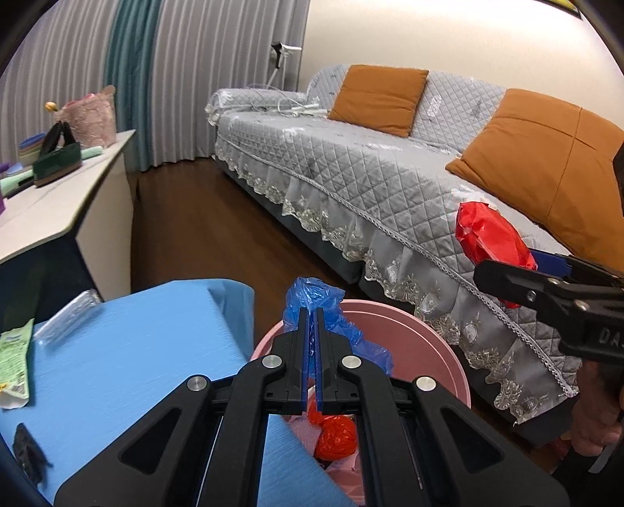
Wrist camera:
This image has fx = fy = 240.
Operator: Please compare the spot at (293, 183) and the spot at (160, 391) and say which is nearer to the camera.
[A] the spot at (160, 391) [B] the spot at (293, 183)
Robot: A
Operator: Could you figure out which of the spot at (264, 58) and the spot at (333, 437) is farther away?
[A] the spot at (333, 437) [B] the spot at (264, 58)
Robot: B
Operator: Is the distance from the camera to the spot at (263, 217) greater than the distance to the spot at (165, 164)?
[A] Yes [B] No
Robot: B
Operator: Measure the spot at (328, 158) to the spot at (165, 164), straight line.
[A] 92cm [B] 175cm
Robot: B
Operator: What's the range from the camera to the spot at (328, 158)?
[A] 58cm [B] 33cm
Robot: A
